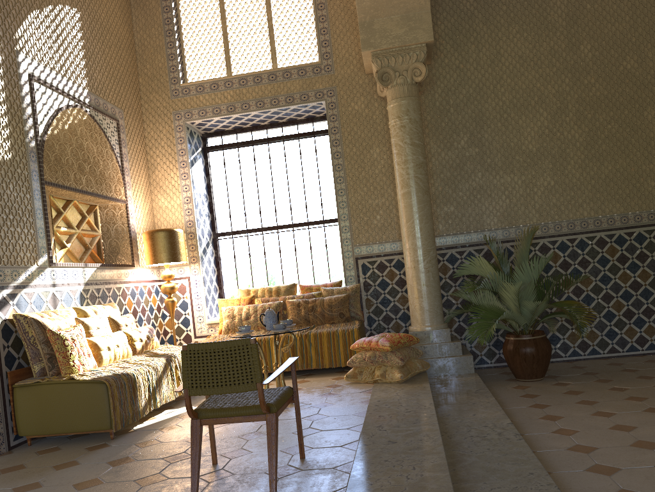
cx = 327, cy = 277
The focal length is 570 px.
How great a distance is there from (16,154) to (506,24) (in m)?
8.44

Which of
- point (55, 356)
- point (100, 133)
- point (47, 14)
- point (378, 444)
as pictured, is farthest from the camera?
point (100, 133)

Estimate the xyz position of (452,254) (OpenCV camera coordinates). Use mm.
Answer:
(2322, -439, 10519)

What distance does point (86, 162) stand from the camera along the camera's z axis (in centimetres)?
901

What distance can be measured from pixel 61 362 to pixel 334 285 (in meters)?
5.20

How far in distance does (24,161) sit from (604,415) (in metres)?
8.01

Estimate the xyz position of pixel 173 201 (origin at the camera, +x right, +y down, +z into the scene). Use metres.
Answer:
(-3.06, -1.51, 11.23)

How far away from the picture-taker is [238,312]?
10.3m

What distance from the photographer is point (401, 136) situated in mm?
9719

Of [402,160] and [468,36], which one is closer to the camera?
[402,160]

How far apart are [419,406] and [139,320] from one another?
18.9ft

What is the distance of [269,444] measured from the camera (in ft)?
14.8

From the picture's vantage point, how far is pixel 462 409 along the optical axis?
275 inches

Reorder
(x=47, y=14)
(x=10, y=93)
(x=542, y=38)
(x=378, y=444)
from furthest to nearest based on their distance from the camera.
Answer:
(x=542, y=38) → (x=47, y=14) → (x=10, y=93) → (x=378, y=444)

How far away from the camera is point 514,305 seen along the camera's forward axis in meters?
8.76

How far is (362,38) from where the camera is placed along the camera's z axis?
377 inches

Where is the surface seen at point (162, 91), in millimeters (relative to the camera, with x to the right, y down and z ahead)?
(-3275, -3674, 11218)

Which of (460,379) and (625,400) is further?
(460,379)

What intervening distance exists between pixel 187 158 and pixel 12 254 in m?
4.73

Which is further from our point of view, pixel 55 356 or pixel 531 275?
pixel 531 275

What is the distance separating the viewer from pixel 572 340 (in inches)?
404

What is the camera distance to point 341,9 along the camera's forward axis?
1074 centimetres

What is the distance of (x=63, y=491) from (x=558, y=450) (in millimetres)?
4712
